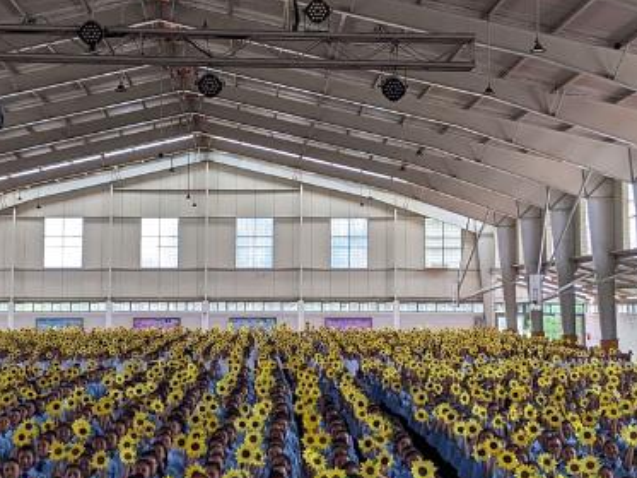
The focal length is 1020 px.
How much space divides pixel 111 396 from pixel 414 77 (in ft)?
48.1

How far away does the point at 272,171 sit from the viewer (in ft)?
195

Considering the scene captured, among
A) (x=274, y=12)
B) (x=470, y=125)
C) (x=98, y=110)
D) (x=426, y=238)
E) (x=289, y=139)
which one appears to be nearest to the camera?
(x=274, y=12)

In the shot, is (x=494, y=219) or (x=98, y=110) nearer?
(x=98, y=110)

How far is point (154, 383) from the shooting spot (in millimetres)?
23028

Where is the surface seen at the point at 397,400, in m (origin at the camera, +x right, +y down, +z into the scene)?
(1.99, 4.05, 25.48)

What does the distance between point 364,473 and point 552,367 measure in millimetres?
15462

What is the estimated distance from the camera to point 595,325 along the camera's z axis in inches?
2278

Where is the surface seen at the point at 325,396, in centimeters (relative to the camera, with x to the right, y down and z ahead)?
(20, 412, 2657)

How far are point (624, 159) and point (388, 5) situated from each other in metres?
13.5

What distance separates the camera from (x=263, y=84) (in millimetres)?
37279

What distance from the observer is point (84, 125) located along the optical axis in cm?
4292

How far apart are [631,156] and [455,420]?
18.7 meters

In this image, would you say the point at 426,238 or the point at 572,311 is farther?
the point at 426,238

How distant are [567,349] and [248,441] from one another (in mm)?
24118

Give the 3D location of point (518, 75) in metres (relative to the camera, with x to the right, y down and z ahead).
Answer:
(5.57, -4.54, 28.08)

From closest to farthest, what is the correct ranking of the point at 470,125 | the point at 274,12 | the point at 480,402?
the point at 480,402 → the point at 274,12 → the point at 470,125

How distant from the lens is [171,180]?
200ft

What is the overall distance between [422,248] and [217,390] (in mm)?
39249

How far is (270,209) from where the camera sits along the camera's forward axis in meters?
60.8

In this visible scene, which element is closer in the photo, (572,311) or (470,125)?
(470,125)

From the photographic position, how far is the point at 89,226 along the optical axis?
199 feet

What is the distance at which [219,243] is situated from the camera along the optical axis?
60661 millimetres
